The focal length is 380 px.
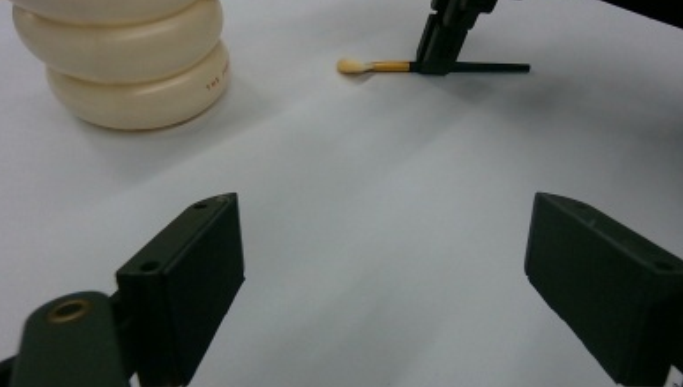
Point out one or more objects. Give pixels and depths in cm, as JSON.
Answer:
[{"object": "makeup brush", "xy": [375, 64], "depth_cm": 29.6}]

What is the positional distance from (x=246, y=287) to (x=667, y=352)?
5.87 inches

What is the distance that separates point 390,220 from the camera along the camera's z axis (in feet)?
0.68

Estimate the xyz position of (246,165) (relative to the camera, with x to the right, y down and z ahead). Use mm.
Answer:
(-55, -16, 223)

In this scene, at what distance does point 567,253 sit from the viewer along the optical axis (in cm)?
8.3

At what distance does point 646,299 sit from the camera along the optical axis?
6.4 cm

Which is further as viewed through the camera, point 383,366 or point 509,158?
point 509,158

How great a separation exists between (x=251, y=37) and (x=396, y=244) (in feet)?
0.72

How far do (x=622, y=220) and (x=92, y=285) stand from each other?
280mm

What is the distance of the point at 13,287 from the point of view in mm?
166

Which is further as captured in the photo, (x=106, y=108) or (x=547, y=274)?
(x=106, y=108)

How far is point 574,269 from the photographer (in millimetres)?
81

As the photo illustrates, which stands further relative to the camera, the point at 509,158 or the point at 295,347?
the point at 509,158

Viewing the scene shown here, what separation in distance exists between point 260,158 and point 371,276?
9.7 centimetres

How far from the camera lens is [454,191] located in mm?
224

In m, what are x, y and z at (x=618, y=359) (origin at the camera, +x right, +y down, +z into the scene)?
(0.052, 0.031, 0.070)

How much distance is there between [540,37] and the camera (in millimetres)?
359

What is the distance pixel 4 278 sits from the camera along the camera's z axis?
16.8cm
